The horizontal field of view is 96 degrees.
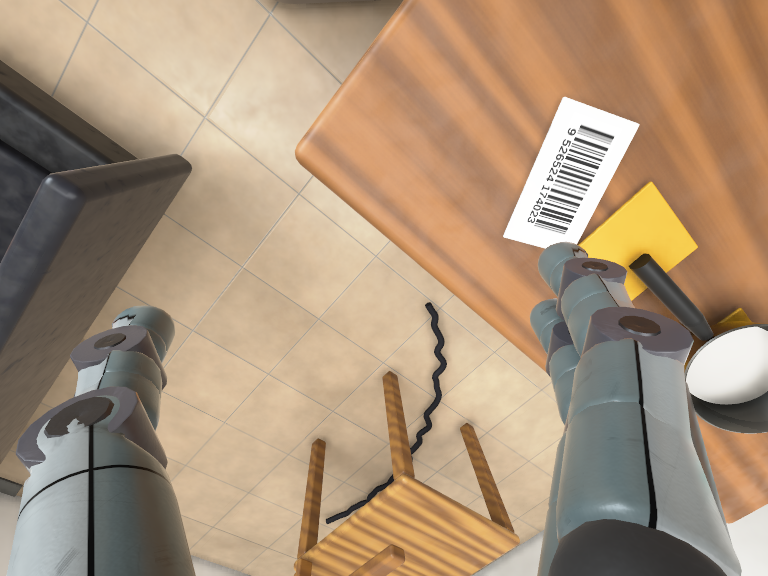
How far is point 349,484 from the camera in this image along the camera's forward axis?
1.570 m

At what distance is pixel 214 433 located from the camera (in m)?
1.378

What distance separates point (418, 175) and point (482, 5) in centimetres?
13.4

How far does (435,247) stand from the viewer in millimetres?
351

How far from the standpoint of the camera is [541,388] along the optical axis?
1.414 meters

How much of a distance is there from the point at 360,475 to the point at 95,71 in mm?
1652

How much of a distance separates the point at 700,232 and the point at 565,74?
0.231 m

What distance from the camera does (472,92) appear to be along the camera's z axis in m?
0.294

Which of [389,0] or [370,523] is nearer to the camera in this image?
[389,0]

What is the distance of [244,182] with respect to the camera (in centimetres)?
98.8

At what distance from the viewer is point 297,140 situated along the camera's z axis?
37.51 inches

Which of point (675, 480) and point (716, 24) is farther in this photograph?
point (716, 24)

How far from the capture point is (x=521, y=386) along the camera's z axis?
1401mm

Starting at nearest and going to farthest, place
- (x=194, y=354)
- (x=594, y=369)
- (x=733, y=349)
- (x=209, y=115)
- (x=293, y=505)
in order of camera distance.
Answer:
(x=594, y=369) < (x=733, y=349) < (x=209, y=115) < (x=194, y=354) < (x=293, y=505)

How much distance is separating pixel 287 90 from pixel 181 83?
26.2 cm

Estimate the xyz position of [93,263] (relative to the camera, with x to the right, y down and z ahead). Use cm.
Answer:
(-62.2, -5.2, 74.3)

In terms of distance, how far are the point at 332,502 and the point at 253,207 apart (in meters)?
1.379

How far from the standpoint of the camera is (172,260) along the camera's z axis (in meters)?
1.068

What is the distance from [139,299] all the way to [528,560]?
7.185 feet

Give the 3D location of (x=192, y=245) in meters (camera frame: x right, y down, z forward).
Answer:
(-0.581, -0.129, 1.053)

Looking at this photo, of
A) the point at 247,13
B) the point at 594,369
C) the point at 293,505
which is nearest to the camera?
the point at 594,369

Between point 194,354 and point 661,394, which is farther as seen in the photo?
point 194,354

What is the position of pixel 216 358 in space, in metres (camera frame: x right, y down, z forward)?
(-0.594, 0.250, 1.231)
